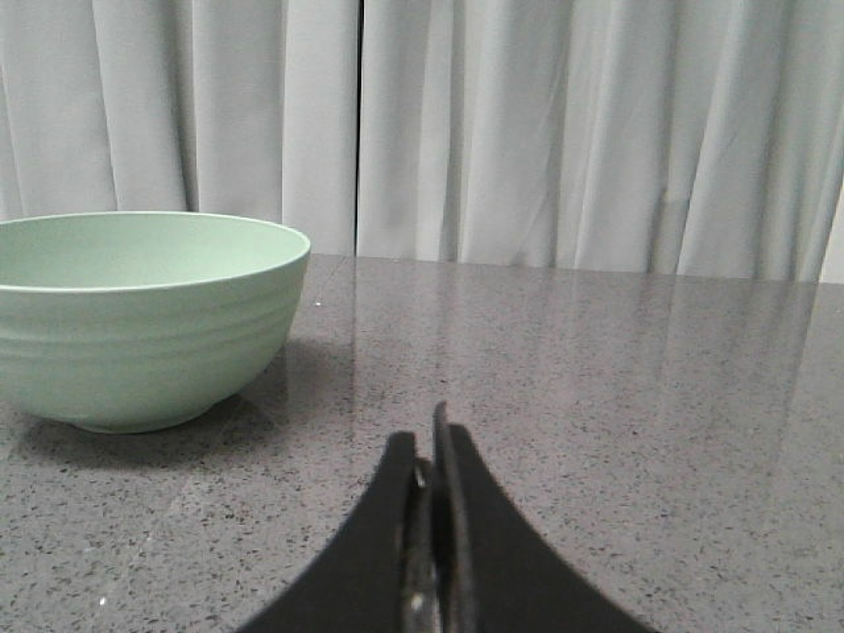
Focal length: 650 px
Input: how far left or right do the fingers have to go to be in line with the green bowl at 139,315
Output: Best guess: 124 millimetres left.
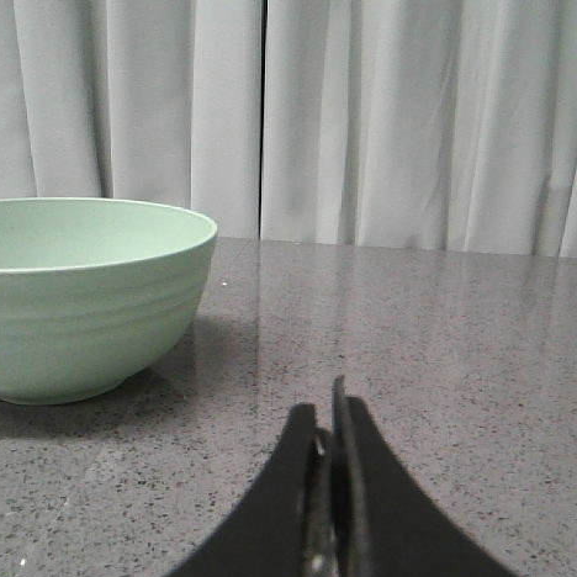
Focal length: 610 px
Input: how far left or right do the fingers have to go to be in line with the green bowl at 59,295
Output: Best guess: 124 millimetres left.
